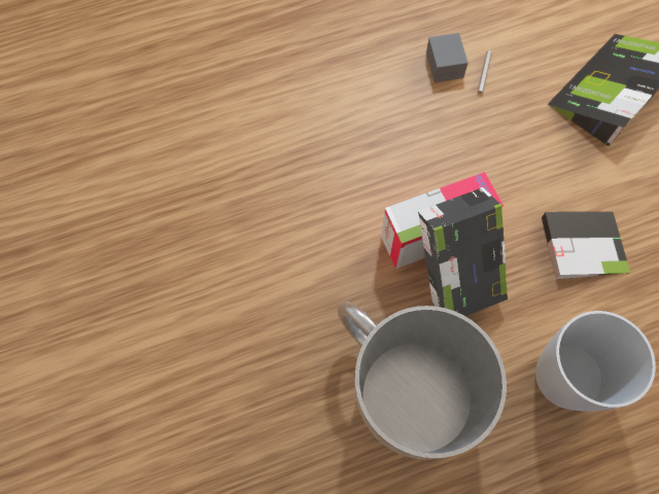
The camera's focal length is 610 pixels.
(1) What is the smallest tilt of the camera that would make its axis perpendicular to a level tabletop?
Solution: ~22°.
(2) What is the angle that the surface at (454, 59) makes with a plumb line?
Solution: ~88°.
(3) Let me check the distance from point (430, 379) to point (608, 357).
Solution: ~0.134 m.
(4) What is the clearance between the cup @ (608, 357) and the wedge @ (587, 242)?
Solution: ~0.053 m.
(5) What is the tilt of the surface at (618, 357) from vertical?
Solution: ~6°.
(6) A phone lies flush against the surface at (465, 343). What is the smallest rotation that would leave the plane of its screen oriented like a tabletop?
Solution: ~87°.
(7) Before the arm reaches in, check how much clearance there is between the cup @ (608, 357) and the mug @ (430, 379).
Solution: ~0.040 m.
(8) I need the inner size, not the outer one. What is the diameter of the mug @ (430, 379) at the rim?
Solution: ~0.091 m.
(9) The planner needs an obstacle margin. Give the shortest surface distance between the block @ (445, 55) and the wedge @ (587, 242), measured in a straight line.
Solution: ~0.157 m.
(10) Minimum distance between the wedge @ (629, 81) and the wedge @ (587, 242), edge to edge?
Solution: ~0.065 m.
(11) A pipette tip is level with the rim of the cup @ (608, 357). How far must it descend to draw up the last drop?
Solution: ~0.069 m.
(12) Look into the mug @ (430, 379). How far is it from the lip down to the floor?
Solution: ~0.081 m.
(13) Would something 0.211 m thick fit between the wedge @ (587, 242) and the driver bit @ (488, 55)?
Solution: No.
